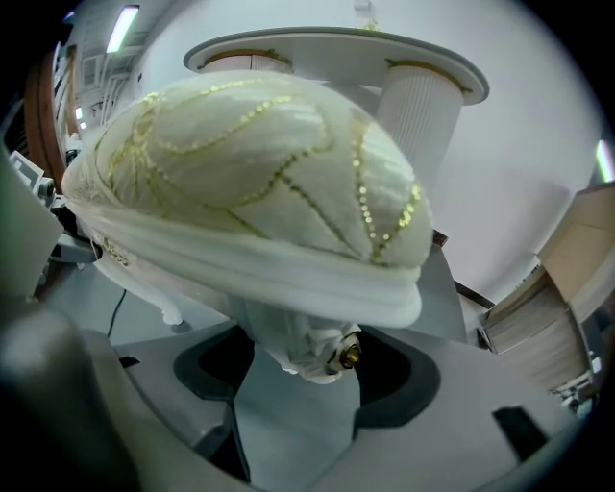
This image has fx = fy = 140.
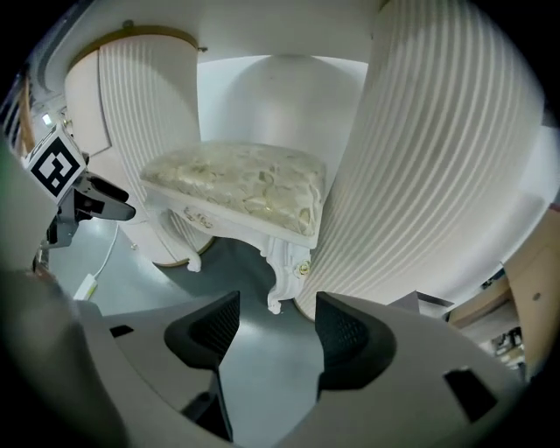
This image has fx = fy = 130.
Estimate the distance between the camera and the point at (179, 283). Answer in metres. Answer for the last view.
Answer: The range from the camera to the point at (179, 283) is 0.390m.
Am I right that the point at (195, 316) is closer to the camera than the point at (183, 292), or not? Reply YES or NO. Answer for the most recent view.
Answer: YES
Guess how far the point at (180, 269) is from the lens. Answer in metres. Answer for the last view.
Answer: The point at (180, 269) is at a depth of 0.420m.
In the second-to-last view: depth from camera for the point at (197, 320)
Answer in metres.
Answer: The point at (197, 320) lies at roughly 0.322m from the camera.
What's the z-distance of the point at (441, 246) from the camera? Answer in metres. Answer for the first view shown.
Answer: From the lens, the point at (441, 246) is about 0.816m away.
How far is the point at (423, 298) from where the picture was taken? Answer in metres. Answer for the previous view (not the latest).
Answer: The depth of the point at (423, 298) is 0.508m.
